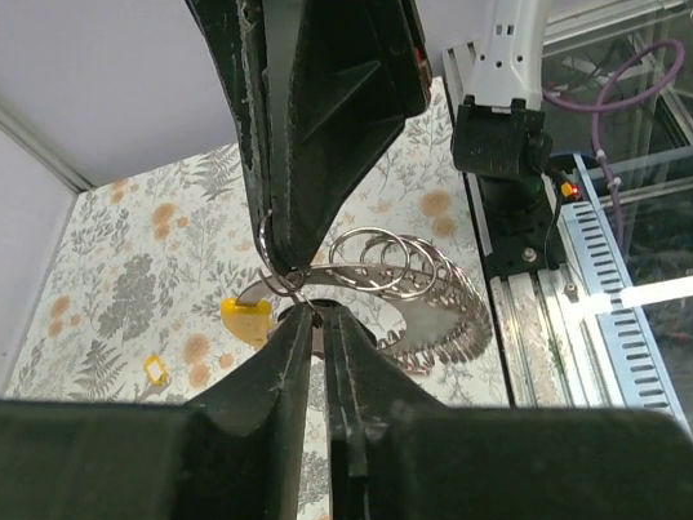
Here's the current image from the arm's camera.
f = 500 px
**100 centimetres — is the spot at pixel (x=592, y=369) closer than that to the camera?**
Yes.

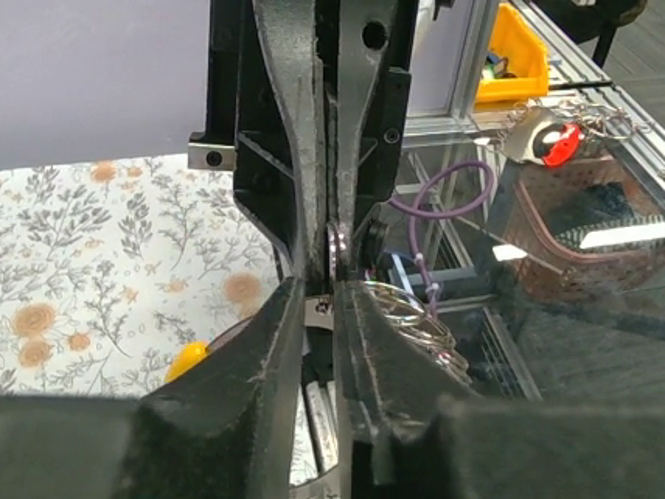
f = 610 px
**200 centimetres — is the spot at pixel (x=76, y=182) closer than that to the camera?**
Yes.

